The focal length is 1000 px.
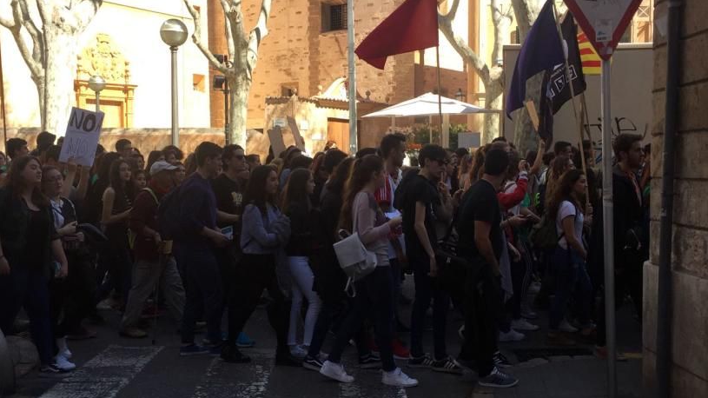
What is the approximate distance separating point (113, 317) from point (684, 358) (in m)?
6.51

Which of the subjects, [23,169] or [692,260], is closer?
[692,260]

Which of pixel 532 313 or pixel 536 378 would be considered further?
pixel 532 313

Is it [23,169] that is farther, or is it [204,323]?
[204,323]

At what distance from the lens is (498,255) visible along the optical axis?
24.9 ft

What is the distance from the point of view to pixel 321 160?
35.6ft

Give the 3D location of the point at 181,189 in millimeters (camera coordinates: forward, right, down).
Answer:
(8549, -1467, -78)

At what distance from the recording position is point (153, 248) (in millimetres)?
9297

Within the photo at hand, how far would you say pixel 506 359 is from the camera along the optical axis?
27.1 feet

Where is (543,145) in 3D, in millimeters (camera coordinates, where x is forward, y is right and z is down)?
(10548, 1990, -561)

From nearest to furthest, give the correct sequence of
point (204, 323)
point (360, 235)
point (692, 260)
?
point (692, 260), point (360, 235), point (204, 323)

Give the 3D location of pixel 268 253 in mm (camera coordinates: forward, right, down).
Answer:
(8270, -702, 448)

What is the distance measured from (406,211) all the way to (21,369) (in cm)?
331

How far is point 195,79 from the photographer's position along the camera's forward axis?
131 feet

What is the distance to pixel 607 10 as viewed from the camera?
644 cm

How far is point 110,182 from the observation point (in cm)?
1019

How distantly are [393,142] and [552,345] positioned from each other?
7.69 ft

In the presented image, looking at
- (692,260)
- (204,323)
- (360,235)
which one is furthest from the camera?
(204,323)

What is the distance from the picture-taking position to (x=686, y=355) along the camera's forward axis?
18.9 feet

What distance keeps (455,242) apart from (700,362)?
8.41 feet

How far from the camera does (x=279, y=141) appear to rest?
14935 millimetres

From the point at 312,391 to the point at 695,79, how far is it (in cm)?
352

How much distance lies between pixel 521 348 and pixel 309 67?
3784cm
